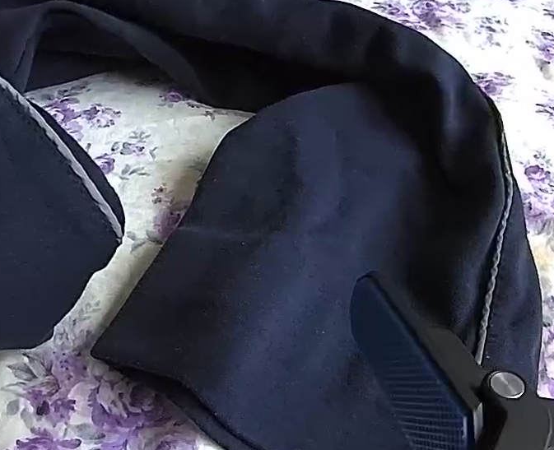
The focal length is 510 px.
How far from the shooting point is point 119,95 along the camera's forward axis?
263 mm

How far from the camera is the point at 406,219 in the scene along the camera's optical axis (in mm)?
201

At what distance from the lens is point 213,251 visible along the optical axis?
0.566 feet

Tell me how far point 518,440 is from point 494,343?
10.8 cm

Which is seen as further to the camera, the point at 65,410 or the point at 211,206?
the point at 211,206

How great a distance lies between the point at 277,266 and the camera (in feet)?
0.55

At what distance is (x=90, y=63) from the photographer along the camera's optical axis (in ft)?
0.87

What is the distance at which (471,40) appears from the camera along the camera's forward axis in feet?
1.05

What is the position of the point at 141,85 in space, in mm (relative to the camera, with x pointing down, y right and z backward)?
(-78, -75, -269)

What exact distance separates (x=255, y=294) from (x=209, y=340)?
21 mm

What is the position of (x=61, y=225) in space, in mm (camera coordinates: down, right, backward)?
(1, -60, -133)

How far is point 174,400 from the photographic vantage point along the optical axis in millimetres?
144

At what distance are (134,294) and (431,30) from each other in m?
0.28

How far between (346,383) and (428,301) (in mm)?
45

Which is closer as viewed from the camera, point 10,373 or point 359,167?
point 10,373

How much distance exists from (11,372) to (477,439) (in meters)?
0.15

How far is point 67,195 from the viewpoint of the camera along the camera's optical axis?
132mm

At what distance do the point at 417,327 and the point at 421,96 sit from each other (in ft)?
0.48

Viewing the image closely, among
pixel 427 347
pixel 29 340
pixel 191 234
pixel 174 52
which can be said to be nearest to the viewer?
pixel 427 347

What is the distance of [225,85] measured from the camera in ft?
0.82

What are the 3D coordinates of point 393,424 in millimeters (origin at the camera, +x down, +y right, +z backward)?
(64, 40, -153)

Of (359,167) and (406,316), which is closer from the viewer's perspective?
(406,316)

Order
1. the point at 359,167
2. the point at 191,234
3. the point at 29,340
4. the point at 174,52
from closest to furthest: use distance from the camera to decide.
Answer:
the point at 29,340 → the point at 191,234 → the point at 359,167 → the point at 174,52
